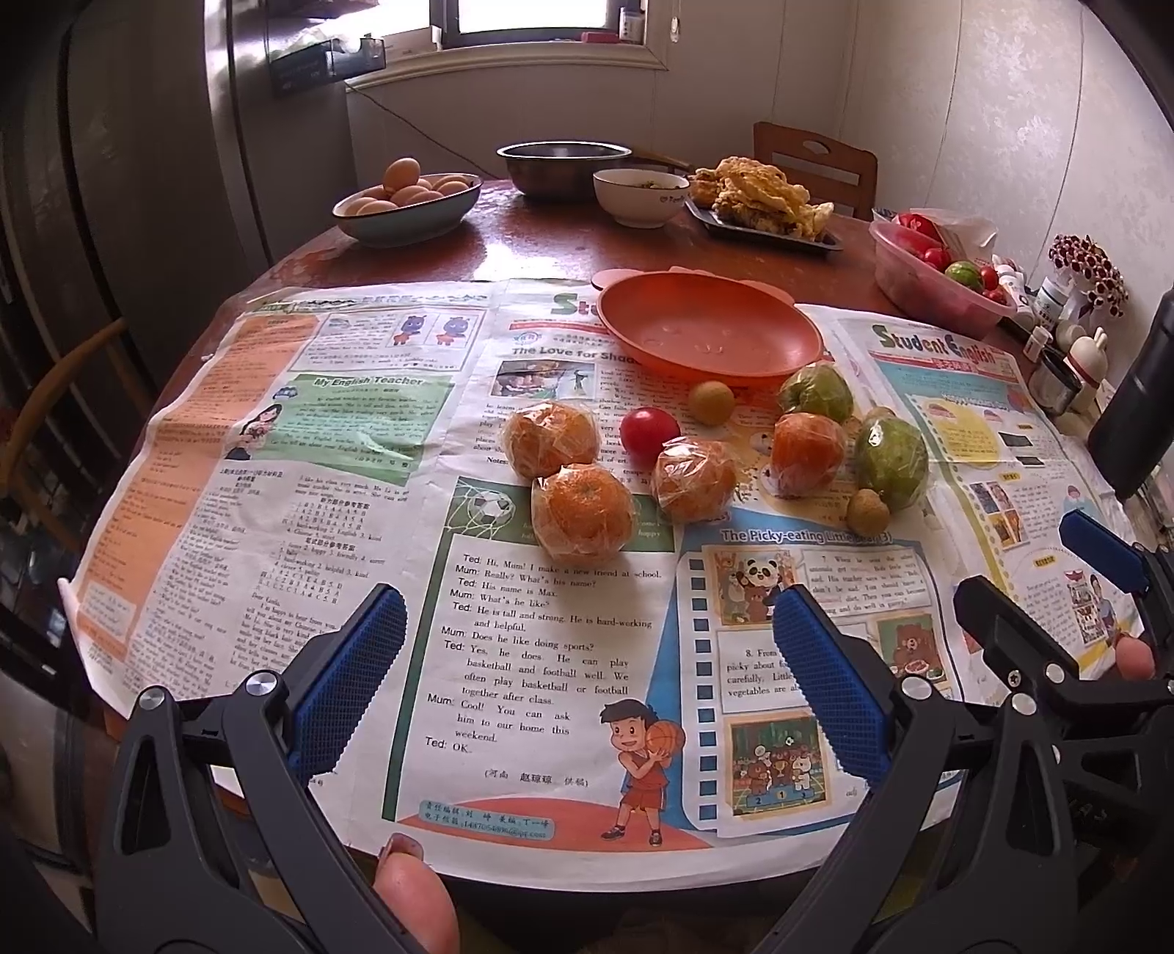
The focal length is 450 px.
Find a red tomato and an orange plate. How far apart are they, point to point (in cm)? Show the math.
Red tomato: at (646, 428), depth ≈ 21.4 cm
Orange plate: at (695, 326), depth ≈ 31.8 cm
Gap across the image ≈ 10.1 cm
Depth gap = 31.8 − 21.4 = 10.4 cm
Straight-line distance = √(gap across the image² + depth gap²) = √(10.1² + 10.4²) = 14.5 cm
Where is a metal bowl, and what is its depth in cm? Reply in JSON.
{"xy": [552, 170], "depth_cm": 48.7}
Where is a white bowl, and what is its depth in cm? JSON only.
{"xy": [637, 197], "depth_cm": 42.9}
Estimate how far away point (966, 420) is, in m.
0.276
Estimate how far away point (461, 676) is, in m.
0.154
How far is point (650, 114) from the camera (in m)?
1.016
